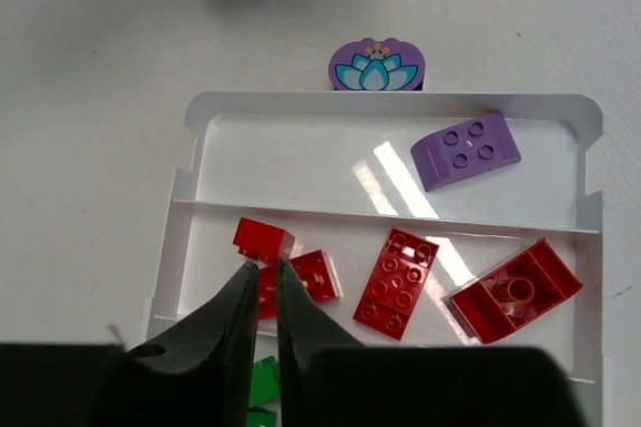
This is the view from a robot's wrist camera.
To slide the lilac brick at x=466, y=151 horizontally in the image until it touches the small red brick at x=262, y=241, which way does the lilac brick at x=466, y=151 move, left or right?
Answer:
left
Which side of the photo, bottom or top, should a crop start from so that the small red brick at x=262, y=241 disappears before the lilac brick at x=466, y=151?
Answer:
bottom
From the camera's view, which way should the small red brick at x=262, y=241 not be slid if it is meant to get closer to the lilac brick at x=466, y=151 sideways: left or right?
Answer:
left
